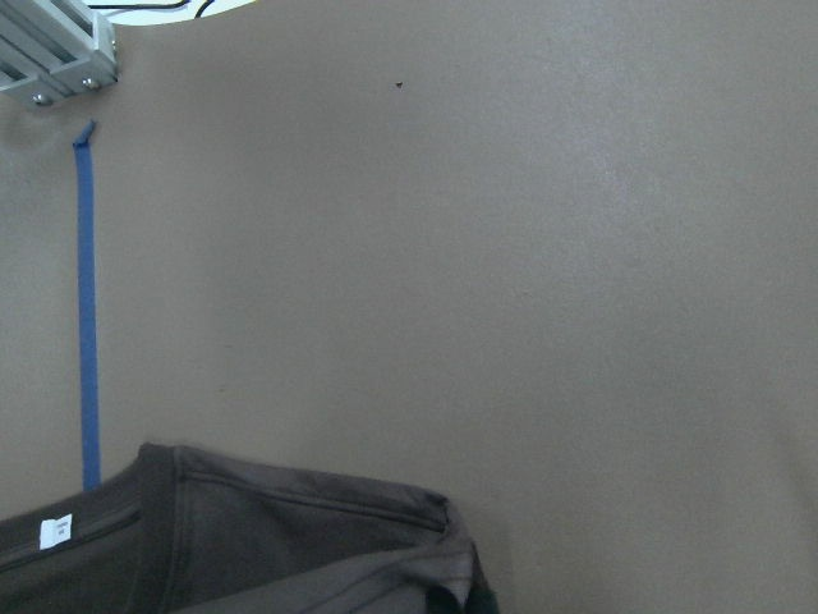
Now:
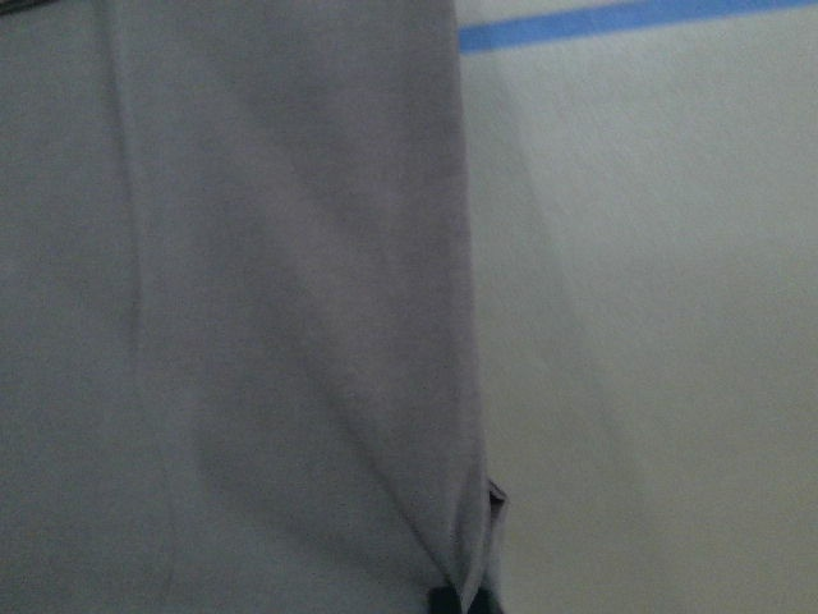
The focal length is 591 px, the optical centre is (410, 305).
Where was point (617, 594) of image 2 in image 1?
out of view
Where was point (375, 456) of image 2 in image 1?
out of view
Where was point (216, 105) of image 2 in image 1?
out of view
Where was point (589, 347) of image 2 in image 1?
out of view
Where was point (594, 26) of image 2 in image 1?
out of view
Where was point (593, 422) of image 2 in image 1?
out of view
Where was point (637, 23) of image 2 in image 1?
out of view
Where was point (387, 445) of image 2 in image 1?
out of view
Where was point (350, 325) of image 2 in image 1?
out of view
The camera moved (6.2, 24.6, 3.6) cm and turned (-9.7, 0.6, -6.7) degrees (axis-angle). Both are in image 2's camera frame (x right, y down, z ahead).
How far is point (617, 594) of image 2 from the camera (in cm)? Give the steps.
Match in image 1: out of view, so can't triangulate
Estimated depth: about 17.9 cm
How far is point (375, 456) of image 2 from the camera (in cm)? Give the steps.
Match in image 1: out of view, so can't triangulate
Estimated depth: about 18.3 cm
